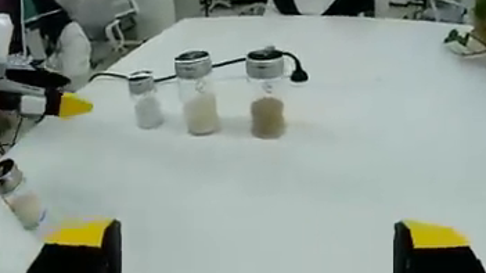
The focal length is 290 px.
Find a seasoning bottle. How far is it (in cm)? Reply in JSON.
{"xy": [194, 67], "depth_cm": 40.3}
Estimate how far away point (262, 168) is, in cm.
37.6
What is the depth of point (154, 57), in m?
0.80
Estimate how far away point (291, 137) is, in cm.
43.1
